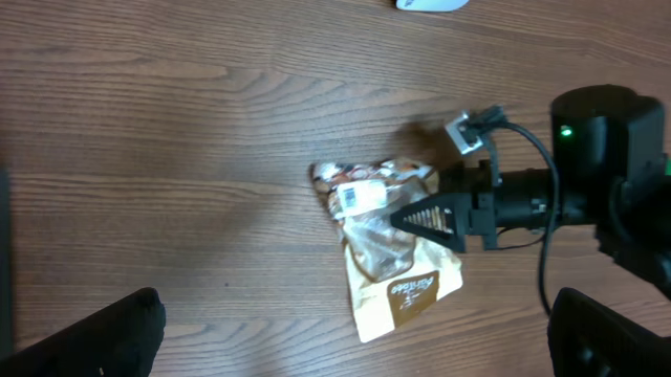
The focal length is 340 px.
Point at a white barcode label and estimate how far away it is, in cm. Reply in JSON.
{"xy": [362, 194], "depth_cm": 38.8}
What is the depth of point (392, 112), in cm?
41.3
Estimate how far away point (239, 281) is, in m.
0.386
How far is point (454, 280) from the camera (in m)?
0.449
